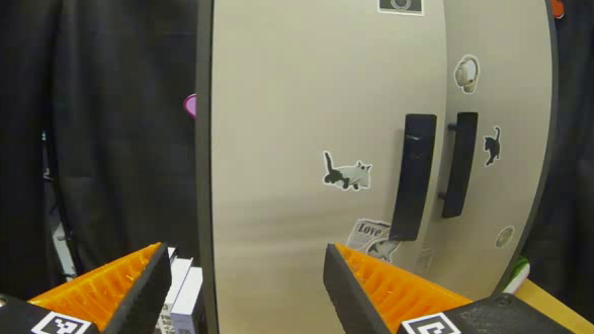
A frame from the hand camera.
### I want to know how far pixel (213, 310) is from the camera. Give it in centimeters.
It's about 43.2 centimeters away.

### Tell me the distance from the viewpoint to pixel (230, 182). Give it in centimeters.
35.7 centimeters or so.

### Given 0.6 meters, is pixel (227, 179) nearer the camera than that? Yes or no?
Yes.

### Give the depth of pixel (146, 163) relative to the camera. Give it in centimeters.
70.8 centimeters, roughly.

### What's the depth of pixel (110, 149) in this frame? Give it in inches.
26.4 inches, roughly.

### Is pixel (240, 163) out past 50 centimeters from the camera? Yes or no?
No.

